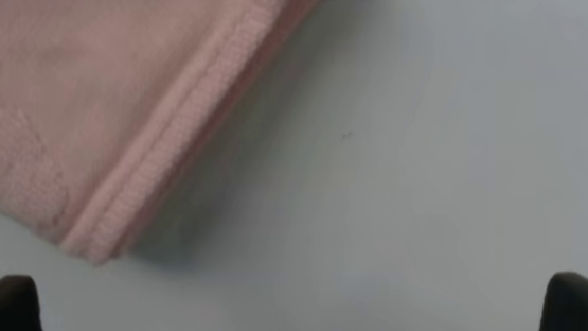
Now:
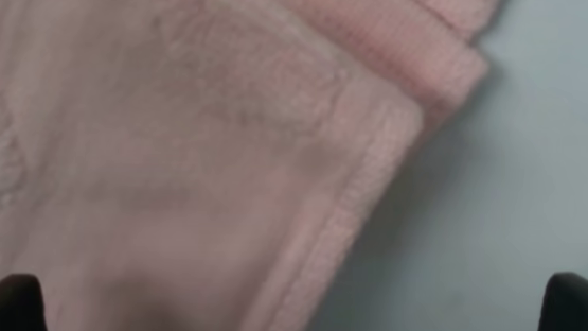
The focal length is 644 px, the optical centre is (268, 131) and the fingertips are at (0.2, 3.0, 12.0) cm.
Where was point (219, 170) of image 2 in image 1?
out of view
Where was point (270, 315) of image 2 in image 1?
[186, 93]
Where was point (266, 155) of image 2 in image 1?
out of view
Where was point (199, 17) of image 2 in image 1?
out of view
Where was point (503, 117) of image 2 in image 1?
out of view
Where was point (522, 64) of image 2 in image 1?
out of view
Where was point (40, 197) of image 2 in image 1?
out of view
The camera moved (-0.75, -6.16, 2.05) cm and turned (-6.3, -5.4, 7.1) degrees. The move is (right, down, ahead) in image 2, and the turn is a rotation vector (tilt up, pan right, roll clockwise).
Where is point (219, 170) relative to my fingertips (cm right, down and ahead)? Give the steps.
Same point in image 1: out of view, so can't triangulate
Depth ~ 12.8 cm
Right of the camera = (x - centre x) * depth / focal length = (219 - 268) * 12.8 / 644 = -1.0 cm
Down from the camera = (y - centre y) * depth / focal length = (170 - 131) * 12.8 / 644 = 0.8 cm
From the fingertips = (right, down, depth) - fingertips = (-1.0, 0.8, 12.8) - (0.2, 3.0, 12.0) = (-1.2, -2.2, 0.8) cm
Between the fingers? no
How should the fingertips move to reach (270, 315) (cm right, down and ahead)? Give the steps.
Same point in image 1: (186, 93)
Lens distortion: small
Corrected for the turn = (186, 93) rotated by (6.3, 5.4, -7.1) degrees = (238, 29)
Parallax in y = 29 - 315 = -286 px
Pixels from centre = 29 - 131 = -102 px
Depth = (focal length * move down - pixels from centre * move ahead) / parallax = (644 * (-6.16) - (-102) * 2.05) / (-286) = (-3967.04 - (-209.1)) / (-286) = -3757.94 / (-286) = 13.1 cm
Right of the camera = (x - centre x) * depth / focal length = (270 - 268) * 13.1 / 644 = 0.0 cm
Down from the camera = (y - centre y) * depth / focal length = (315 - 131) * 13.1 / 644 = 3.7 cm
From the fingertips = (right, down, depth) - fingertips = (0.0, 3.7, 13.1) - (0.2, 3.0, 12.0) = (-0.2, 0.7, 1.1) cm
Between the fingers? maybe
